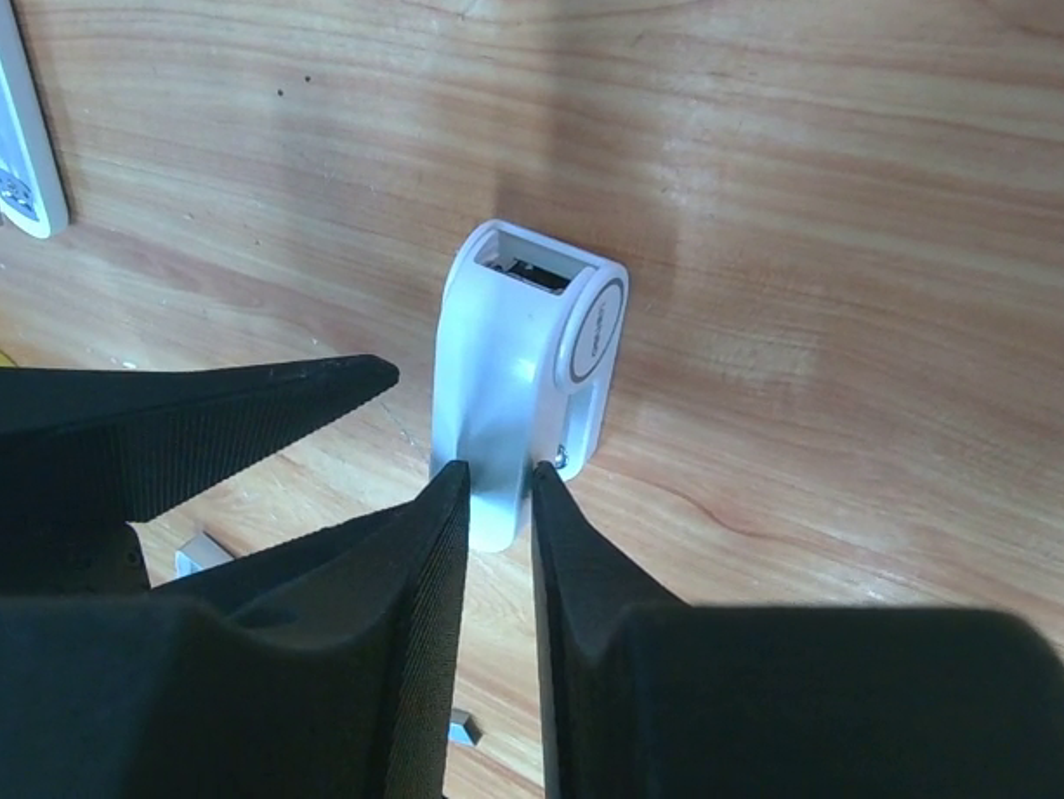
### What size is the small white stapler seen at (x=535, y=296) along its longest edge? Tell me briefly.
The estimate for the length of the small white stapler seen at (x=535, y=296) is 2.6 in.

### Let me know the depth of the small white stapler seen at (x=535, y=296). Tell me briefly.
The small white stapler seen at (x=535, y=296) has a depth from the camera of 5.1 in.

